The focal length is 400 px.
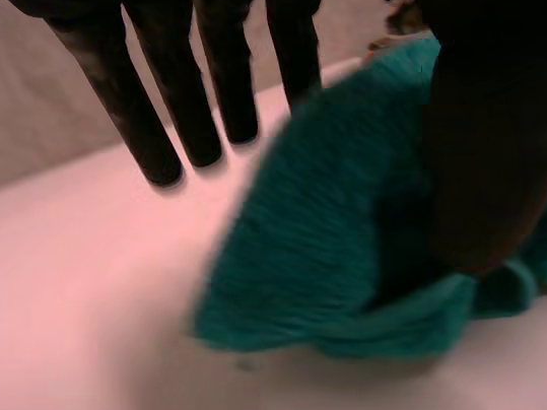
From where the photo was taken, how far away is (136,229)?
321mm

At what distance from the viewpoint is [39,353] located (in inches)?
8.65

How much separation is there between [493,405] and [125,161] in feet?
1.51

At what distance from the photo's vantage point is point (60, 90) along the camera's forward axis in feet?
1.91

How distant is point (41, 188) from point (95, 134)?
158 mm

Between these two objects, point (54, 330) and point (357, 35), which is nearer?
point (54, 330)

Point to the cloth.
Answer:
(353,238)

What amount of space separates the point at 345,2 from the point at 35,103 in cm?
64.2

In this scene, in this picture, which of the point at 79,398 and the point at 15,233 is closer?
the point at 79,398

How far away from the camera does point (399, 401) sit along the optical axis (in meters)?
0.18

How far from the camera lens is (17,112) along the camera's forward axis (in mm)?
558

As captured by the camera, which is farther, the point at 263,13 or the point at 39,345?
the point at 263,13

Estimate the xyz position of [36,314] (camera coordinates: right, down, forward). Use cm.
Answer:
(-14.5, 6.7, 24.7)

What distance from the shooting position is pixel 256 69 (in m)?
0.77

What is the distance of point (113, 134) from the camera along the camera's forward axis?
25.11 inches

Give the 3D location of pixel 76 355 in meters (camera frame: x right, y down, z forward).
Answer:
(-0.107, 0.082, 0.217)

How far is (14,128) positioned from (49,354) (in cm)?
45.1

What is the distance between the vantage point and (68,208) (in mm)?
394
